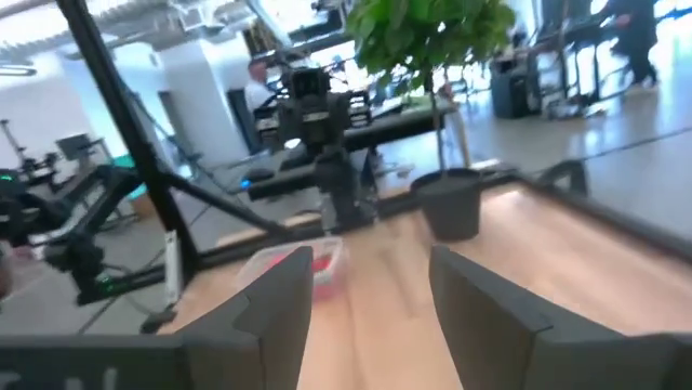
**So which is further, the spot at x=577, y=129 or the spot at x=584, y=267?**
The spot at x=577, y=129

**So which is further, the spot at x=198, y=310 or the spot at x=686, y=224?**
The spot at x=686, y=224

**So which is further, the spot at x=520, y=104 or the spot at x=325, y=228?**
The spot at x=520, y=104

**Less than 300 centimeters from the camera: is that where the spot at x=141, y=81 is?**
No

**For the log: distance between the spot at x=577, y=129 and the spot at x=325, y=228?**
366 centimeters

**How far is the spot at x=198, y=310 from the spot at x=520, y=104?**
451 centimeters

